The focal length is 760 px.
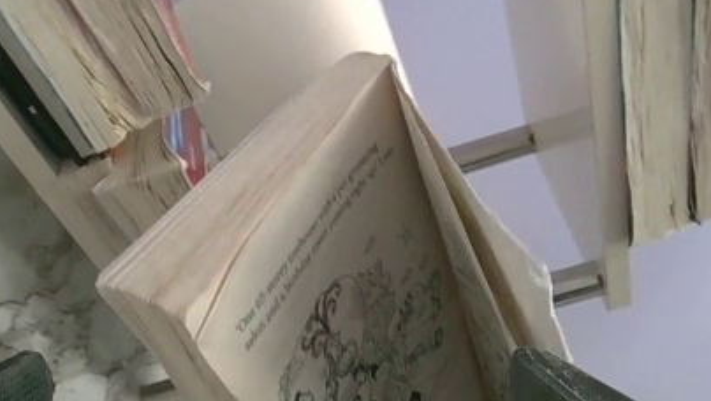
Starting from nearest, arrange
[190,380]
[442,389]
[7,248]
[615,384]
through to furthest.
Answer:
1. [190,380]
2. [442,389]
3. [7,248]
4. [615,384]

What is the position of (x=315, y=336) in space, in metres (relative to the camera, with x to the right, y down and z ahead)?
(-0.013, 0.044, 0.240)

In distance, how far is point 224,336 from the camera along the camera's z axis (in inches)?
7.98

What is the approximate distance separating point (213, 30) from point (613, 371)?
57.2cm

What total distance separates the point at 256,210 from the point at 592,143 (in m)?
0.261

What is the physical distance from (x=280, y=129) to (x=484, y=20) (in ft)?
2.620

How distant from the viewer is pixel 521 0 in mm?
514

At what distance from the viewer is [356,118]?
0.254 m

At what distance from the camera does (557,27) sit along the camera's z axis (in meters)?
0.432

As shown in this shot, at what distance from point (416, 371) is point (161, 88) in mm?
171

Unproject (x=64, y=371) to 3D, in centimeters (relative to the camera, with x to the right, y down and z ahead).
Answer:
(-17.9, 10.5, 45.0)

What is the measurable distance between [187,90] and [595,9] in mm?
191

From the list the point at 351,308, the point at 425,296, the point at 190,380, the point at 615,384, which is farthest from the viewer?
the point at 615,384

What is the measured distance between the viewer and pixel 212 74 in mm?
696

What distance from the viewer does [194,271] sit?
0.203 meters

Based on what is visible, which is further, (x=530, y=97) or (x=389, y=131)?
(x=530, y=97)

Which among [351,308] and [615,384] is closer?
[351,308]

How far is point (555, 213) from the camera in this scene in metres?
0.931

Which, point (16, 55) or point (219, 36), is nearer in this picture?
point (16, 55)

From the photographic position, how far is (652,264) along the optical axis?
2.911 feet

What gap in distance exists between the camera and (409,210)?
0.286 meters

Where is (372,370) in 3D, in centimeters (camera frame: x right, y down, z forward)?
(0.6, 6.2, 27.3)

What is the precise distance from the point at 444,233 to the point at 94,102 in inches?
6.80
